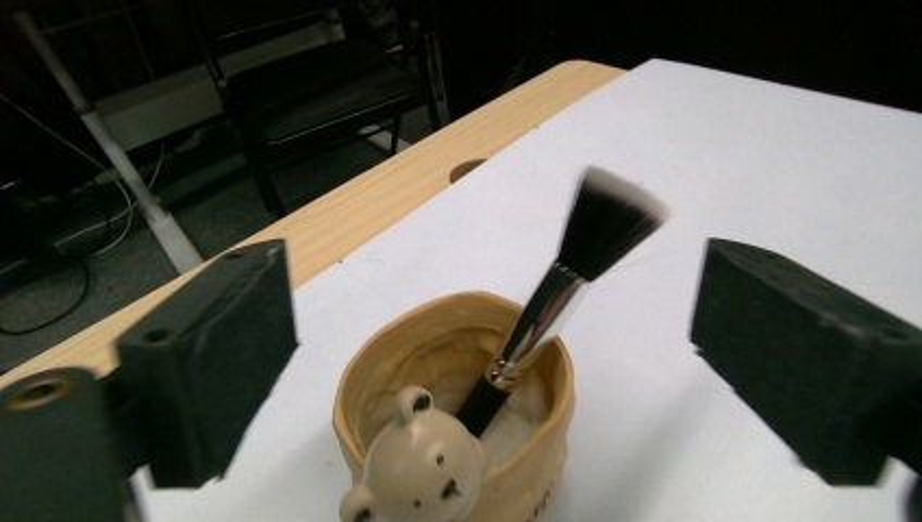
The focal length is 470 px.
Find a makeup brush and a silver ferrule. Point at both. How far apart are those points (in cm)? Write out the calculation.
Makeup brush: at (616, 214), depth ≈ 13.6 cm
Silver ferrule: at (542, 320), depth ≈ 15.1 cm
Offset across the image ≈ 3.8 cm
Depth offset = 15.1 - 13.6 = 1.5 cm
Distance = √(offset across the image² + depth offset²) = √(3.8² + 1.5²) = 4.1 cm
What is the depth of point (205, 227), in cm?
144.1
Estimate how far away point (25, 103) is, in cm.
120.6
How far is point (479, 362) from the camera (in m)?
0.194
